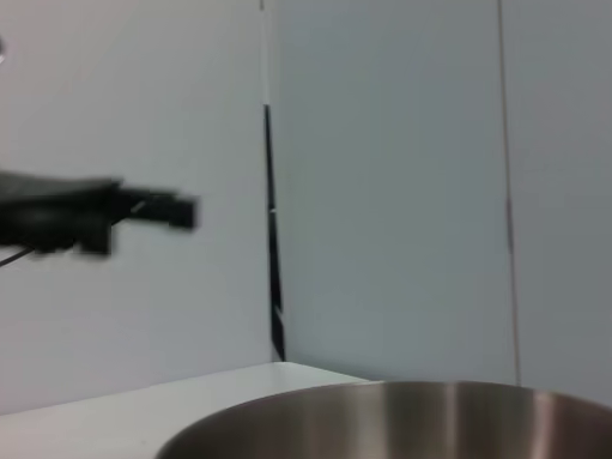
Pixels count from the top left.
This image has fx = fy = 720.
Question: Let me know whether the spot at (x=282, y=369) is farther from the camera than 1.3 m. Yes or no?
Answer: no

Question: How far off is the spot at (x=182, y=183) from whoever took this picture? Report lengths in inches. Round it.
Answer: 35 in

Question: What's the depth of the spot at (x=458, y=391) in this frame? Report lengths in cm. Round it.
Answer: 43 cm

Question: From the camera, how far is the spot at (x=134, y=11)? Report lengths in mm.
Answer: 856 mm

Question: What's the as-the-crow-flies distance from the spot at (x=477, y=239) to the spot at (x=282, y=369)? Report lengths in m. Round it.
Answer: 0.33 m

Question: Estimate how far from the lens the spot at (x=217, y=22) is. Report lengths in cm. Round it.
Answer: 91 cm

